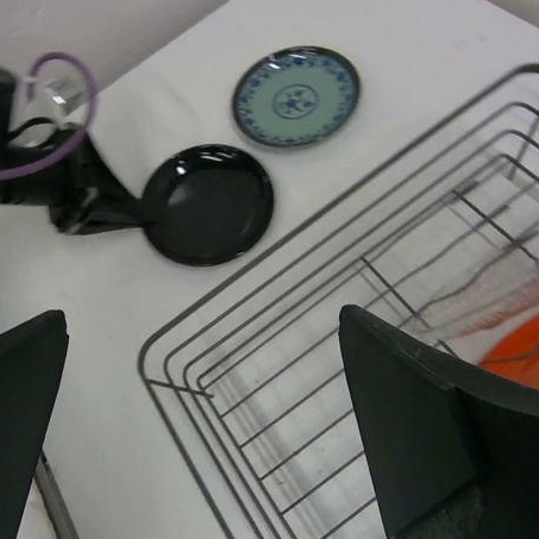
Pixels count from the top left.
is the black plate at [210, 196] down or up from the dish rack at [244, 377] in the photo? one word answer
=> Up
Say the gripper slides left. Does it end up farther from the dish rack at [244, 377]?
=> Yes
i'm wondering: would 60 cm forward take the fingertips past the black plate at [210, 196]?
=> Yes
